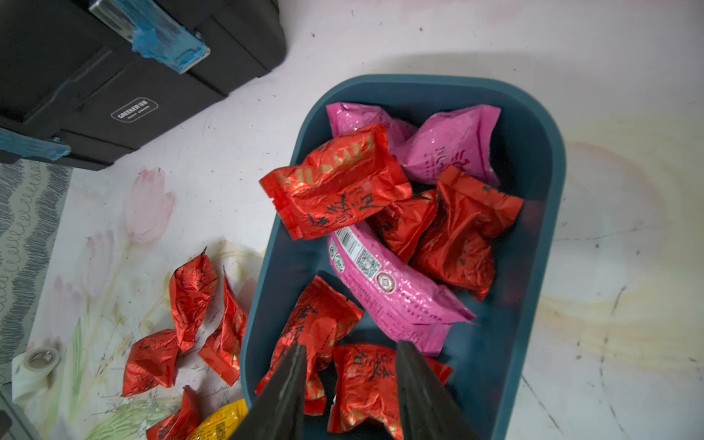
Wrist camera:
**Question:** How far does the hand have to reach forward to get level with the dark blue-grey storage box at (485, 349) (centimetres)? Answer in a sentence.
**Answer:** Ignoring sideways offset, the dark blue-grey storage box at (485, 349) is ahead of the fingertips along the gripper's pointing direction by 4.7 cm.

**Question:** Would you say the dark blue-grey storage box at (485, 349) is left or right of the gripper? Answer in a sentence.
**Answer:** From the hand's current position, the dark blue-grey storage box at (485, 349) is to the right.

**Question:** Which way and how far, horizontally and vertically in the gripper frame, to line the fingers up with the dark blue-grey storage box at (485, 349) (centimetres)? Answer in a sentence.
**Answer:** In the gripper frame, pointing the fingers straight at the dark blue-grey storage box at (485, 349) calls for a shift of 8.9 cm right and 5.8 cm down.

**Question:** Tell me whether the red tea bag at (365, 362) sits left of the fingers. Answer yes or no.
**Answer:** No

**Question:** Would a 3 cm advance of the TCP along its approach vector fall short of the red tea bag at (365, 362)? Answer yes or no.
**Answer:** Yes

